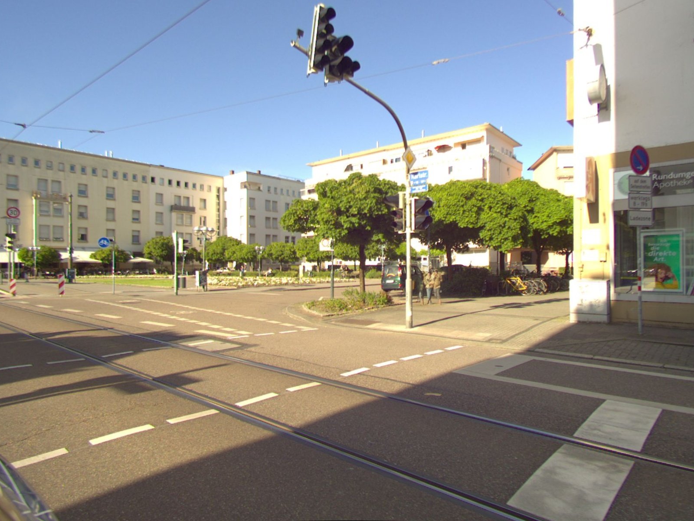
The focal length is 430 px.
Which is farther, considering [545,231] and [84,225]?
[84,225]

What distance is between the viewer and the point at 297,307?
51.3 ft

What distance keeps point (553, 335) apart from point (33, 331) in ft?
38.4

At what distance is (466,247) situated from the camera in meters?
22.5

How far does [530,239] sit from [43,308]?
20.7m

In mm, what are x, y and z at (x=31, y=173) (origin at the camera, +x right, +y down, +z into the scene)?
(-44602, -12047, 61706)

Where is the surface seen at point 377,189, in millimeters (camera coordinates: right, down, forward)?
(1007, -2293, 14339)

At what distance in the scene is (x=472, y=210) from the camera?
18972 mm

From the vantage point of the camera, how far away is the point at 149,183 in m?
74.1

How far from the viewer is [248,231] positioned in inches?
3148

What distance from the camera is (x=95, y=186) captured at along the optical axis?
6788 cm

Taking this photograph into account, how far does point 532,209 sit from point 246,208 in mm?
62443

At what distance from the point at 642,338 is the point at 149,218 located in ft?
253

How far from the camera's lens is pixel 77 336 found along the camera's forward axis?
9477 mm

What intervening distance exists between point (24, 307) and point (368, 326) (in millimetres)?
14113

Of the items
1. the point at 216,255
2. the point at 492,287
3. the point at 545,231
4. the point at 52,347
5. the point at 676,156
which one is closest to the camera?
the point at 52,347

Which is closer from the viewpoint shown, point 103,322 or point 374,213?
point 103,322

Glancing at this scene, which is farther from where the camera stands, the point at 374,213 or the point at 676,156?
the point at 374,213

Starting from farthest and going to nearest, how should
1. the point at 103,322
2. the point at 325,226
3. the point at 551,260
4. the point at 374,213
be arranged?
1. the point at 551,260
2. the point at 325,226
3. the point at 374,213
4. the point at 103,322

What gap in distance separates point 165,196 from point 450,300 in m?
70.0

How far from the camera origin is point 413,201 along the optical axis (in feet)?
33.7

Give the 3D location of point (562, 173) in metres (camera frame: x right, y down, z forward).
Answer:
(26.50, -10.44, 52.83)

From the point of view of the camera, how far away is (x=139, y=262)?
226 feet
